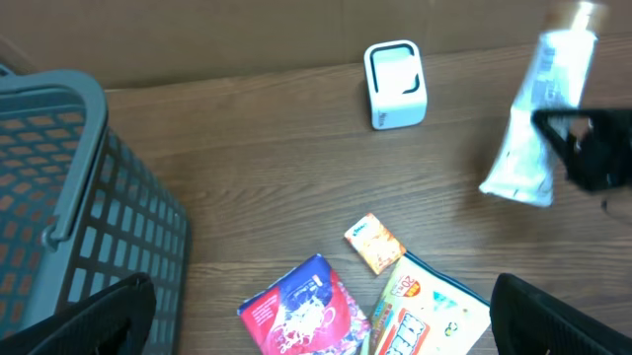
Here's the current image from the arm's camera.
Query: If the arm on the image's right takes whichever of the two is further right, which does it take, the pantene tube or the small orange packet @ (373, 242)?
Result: the pantene tube
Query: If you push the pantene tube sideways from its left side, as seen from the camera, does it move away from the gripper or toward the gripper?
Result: away from the gripper
